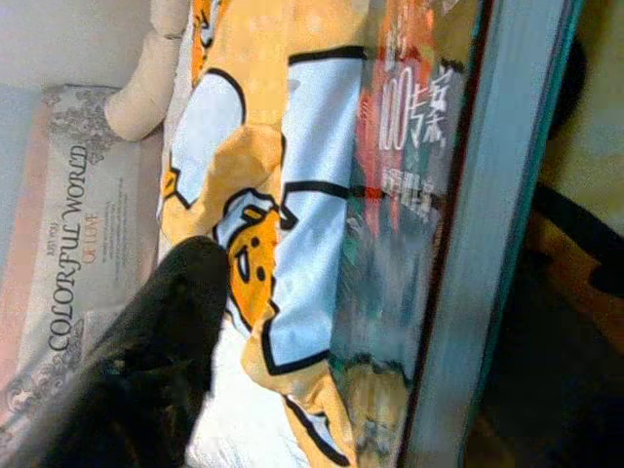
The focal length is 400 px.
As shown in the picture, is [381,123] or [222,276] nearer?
[222,276]

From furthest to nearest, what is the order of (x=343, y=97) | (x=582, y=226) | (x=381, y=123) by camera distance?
(x=343, y=97)
(x=381, y=123)
(x=582, y=226)

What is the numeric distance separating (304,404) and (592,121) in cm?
19.4

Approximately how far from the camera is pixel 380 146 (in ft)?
0.397

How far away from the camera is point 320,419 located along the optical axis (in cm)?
21.5

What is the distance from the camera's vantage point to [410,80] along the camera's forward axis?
93 mm

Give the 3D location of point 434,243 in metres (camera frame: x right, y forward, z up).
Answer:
(0.021, 0.069, -0.002)

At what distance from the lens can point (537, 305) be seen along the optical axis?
2.98 inches

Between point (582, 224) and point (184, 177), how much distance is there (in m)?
0.297

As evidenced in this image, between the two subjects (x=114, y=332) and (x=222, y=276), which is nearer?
(x=114, y=332)

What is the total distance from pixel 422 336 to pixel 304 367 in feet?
0.528

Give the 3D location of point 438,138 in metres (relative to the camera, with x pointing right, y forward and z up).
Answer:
(0.022, 0.071, 0.017)

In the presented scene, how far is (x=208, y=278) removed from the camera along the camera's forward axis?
0.288 feet

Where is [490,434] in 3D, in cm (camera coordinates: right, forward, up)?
(3.4, 7.5, -3.8)

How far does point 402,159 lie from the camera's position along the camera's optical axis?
96 mm

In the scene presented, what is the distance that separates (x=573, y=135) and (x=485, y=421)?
0.065 metres

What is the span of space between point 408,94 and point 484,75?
3.5 cm

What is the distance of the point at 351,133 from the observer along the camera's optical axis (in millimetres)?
180

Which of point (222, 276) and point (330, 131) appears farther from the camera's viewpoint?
point (330, 131)

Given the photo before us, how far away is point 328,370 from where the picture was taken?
21.6 cm

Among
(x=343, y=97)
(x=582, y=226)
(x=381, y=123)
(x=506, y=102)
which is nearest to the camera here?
(x=506, y=102)

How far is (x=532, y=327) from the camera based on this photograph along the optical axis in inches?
2.93

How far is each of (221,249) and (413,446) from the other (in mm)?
63
